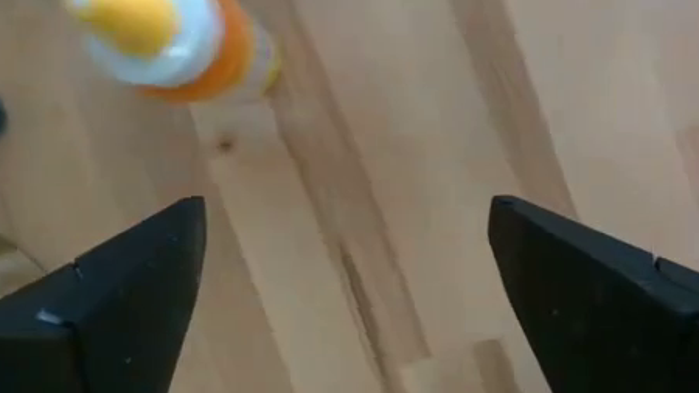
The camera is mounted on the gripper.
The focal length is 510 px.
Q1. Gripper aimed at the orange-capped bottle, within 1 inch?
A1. no

